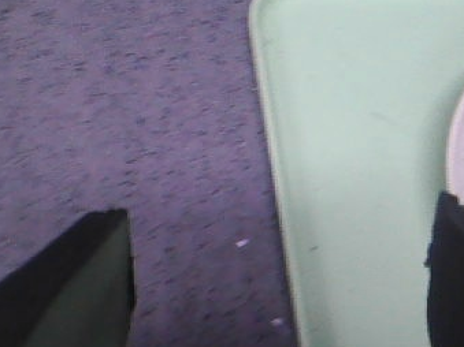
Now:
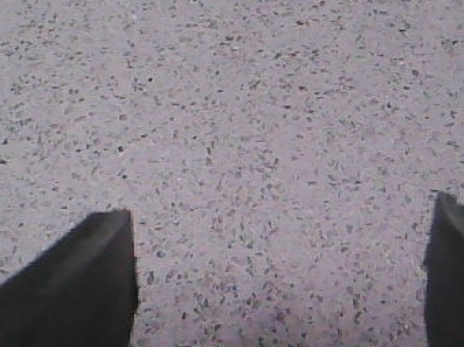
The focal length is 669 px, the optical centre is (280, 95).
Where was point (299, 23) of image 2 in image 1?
out of view
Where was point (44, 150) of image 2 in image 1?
out of view
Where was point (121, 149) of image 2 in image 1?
out of view
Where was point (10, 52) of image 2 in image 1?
out of view
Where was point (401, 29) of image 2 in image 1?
out of view
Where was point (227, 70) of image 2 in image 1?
out of view
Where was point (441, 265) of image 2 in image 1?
on the gripper
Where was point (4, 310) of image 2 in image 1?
on the gripper
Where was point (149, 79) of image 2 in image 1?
out of view
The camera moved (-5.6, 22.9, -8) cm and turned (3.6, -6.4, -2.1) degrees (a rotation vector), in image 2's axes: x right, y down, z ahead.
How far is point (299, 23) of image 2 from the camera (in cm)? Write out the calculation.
Match in image 1: out of view, so can't triangulate
Depth by eye ≈ 28.6 cm
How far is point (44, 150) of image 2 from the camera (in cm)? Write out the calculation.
Match in image 1: out of view, so can't triangulate
Depth by eye ≈ 24.3 cm
